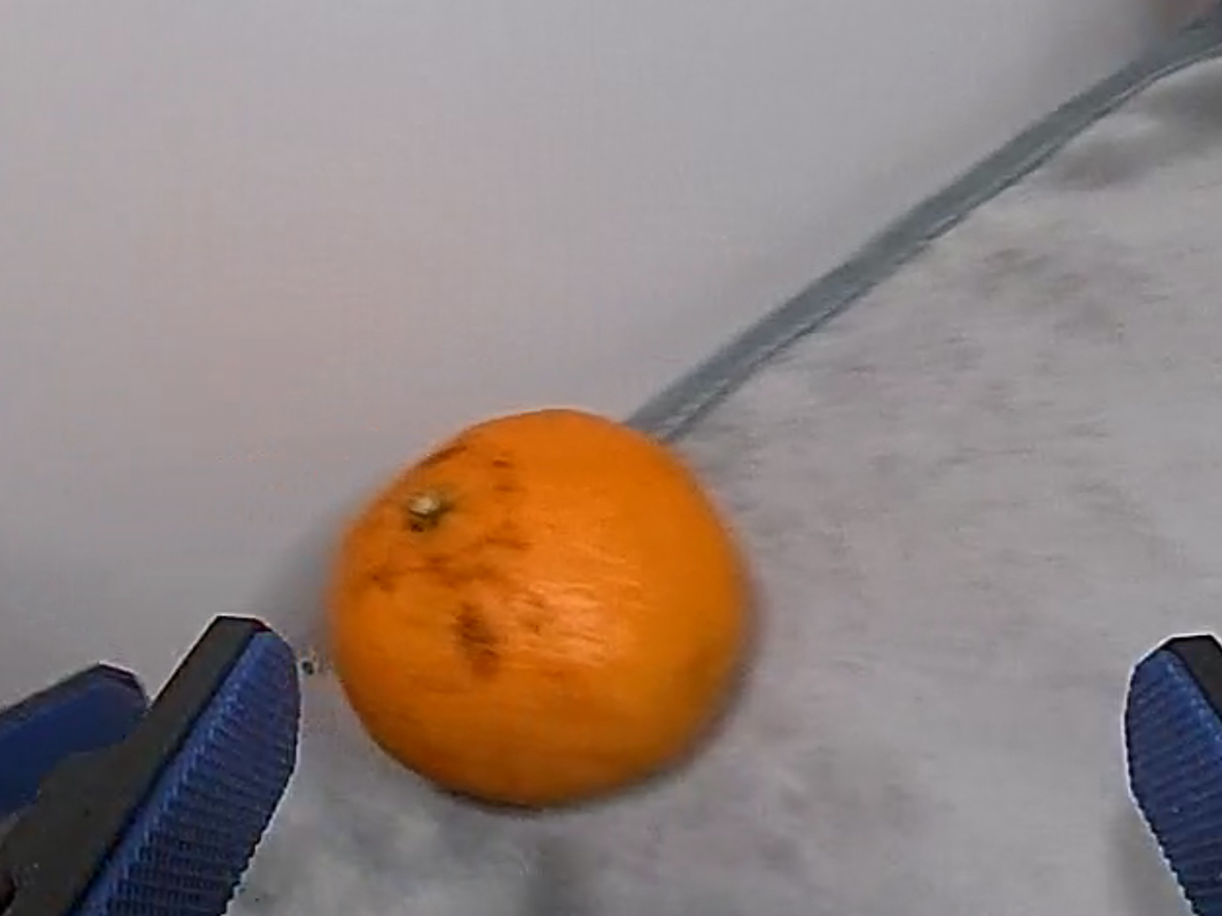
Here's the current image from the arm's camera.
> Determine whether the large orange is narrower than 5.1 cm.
no
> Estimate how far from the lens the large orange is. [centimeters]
Judging by eye, the large orange is 18 cm from the camera.
